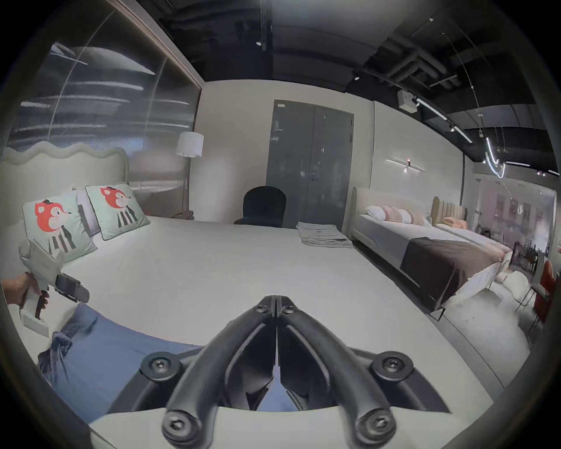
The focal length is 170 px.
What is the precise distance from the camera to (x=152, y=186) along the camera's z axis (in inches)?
63.82

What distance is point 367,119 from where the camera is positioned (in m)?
2.408

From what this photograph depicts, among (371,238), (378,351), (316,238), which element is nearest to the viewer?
(378,351)

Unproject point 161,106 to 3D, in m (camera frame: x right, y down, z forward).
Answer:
(-1.499, -1.500, 1.375)

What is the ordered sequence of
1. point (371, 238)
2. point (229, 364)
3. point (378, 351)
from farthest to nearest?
point (371, 238) > point (378, 351) > point (229, 364)

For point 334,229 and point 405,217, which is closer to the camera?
point 334,229

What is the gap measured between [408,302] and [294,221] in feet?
8.004

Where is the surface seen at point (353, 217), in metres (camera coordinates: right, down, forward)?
(1.250, -0.140, 2.679)

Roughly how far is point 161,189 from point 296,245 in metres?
1.991

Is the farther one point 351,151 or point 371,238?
point 351,151

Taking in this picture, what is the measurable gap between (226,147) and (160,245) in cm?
224.1

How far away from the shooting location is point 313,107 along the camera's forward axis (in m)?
2.346

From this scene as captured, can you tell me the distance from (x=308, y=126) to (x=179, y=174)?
7.320 feet

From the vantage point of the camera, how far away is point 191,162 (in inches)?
95.10

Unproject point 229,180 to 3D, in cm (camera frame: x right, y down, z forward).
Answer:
(-83.4, -73.5, 255.3)

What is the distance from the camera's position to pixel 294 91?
7.382 ft

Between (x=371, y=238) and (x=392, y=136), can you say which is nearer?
(x=371, y=238)

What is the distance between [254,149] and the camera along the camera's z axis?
2.484m

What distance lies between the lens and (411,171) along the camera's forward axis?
8.629 feet

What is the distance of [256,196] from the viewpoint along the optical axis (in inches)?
72.76

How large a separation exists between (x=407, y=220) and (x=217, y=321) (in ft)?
9.743

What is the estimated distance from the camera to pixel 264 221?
1.681 metres

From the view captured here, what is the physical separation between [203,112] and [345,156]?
2596mm
